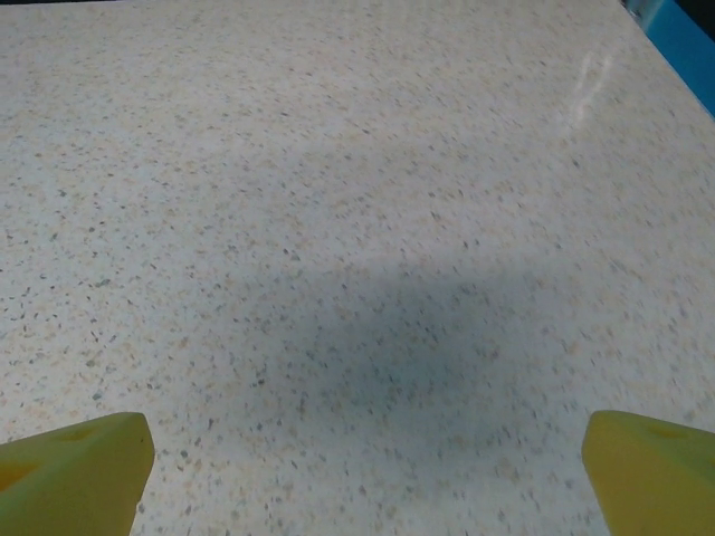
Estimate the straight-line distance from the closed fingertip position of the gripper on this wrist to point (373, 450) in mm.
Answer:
103

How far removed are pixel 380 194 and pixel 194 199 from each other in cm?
11.0

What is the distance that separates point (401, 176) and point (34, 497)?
23.7 centimetres

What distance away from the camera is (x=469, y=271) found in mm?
234

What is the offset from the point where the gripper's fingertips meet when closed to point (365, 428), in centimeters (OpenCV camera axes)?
(0.2, 3.4, 9.9)

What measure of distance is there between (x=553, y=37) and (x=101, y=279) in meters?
0.37

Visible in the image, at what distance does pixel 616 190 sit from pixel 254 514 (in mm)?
264

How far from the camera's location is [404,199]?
260mm

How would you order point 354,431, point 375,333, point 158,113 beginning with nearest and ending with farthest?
point 354,431 → point 375,333 → point 158,113

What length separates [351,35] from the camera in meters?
0.35

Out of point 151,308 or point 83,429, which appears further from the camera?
point 151,308

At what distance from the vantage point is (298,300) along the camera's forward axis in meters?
0.22

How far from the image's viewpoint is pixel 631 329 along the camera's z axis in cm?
21.8

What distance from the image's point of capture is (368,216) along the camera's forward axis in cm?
25.3

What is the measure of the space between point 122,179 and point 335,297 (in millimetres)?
155

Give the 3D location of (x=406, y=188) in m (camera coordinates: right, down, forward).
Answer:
(0.028, -0.051, 0.264)

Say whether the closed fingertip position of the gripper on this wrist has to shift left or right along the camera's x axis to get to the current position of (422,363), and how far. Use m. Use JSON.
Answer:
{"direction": "right", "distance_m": 0.029}

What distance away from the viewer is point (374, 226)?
249 millimetres

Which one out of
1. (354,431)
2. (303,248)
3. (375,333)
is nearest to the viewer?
(354,431)

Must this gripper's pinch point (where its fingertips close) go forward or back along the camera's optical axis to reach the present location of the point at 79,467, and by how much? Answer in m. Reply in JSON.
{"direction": "back", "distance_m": 0.022}

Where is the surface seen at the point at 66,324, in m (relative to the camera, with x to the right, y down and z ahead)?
(-0.146, 0.026, 0.216)

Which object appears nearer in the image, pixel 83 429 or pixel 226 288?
pixel 83 429

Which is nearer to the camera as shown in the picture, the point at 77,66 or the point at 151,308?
the point at 151,308

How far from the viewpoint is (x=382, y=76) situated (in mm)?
319

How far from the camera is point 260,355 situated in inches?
8.22

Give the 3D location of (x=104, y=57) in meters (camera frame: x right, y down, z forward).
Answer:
(-0.193, -0.163, 0.327)

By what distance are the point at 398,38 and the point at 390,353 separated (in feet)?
0.86
